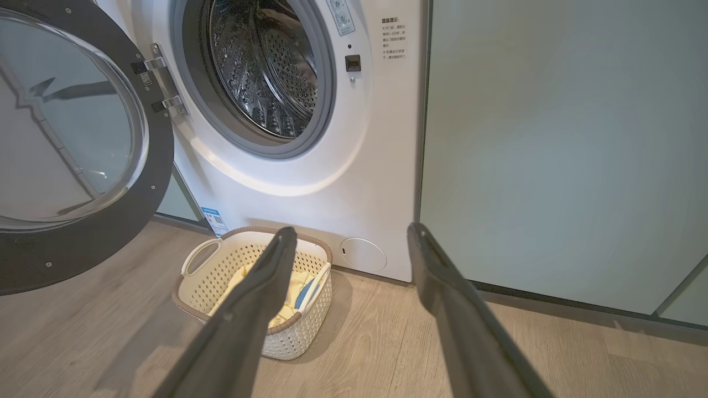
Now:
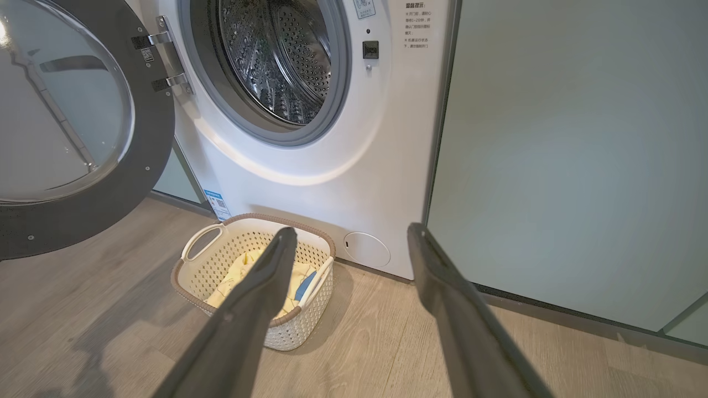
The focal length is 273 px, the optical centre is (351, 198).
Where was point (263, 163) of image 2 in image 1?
[257, 177]
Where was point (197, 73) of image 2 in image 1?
[191, 94]
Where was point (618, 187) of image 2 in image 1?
[593, 175]
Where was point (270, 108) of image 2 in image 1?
[262, 125]
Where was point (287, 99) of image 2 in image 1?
[279, 116]
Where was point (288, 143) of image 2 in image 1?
[280, 156]
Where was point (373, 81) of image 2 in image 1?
[357, 92]
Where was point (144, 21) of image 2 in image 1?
[140, 48]
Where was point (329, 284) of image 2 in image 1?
[328, 291]
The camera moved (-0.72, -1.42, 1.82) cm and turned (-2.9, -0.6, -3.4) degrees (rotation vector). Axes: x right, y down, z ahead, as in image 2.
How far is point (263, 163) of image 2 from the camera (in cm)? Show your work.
Match in image 1: (257, 177)
Lens distortion: small
With the camera's turn undone = (257, 177) rotated by (2.9, 0.6, 3.4) degrees = (261, 158)
Shift in y = 158 - 163 = -5 px, too small to triangulate
Estimated depth ≈ 59.4 cm
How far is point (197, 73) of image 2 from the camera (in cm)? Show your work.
Match in image 1: (191, 94)
Lens distortion: small
With the camera's turn undone = (191, 94) rotated by (2.9, 0.6, 3.4) degrees = (198, 69)
Shift in y = 69 - 73 = -4 px, too small to triangulate
Estimated depth ≈ 51.0 cm
